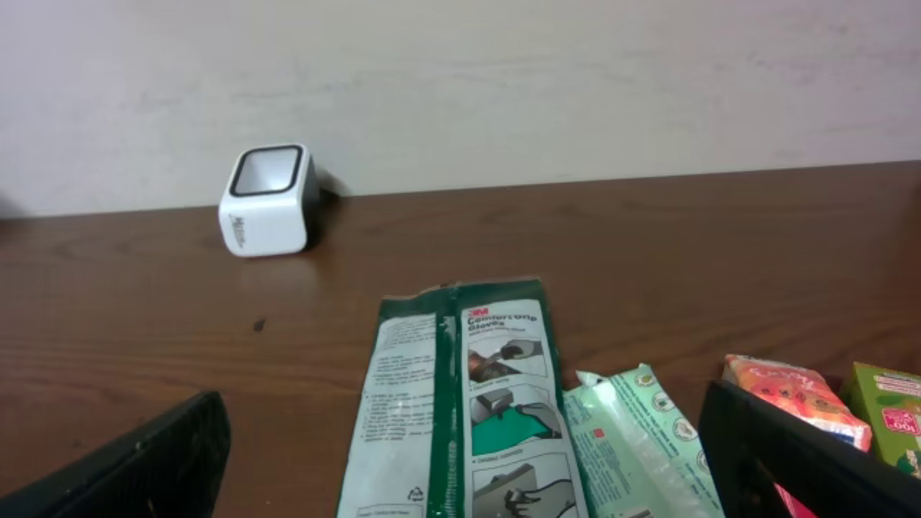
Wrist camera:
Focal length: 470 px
How far must the fingertips go to be at the yellow-green box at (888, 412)? Tell me briefly.
0.263 m from the fingertips.
how far should the hand go to the side and up or down to be in front of the pale green sachet
Tell me briefly.
0.095 m to the right and 0.123 m down, roughly.
How far away does the pale green sachet sit from the point where this was shot? Tell me briefly.
0.247 m, roughly.
In this image, is the white scanner less than 1 m from the tips of the fingers? Return a boolean.
true
